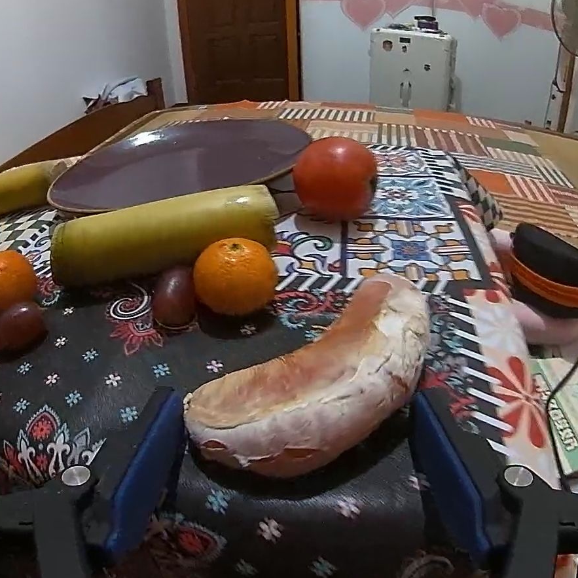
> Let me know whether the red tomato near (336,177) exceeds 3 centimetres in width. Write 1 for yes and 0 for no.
1
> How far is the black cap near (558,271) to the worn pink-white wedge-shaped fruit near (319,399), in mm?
Approx. 344 millimetres
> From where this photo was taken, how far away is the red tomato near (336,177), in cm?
Approx. 20.4 centimetres
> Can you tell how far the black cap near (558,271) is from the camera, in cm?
Approx. 33.1 centimetres
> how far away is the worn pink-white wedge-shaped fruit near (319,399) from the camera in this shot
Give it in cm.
Approx. 10.0 centimetres
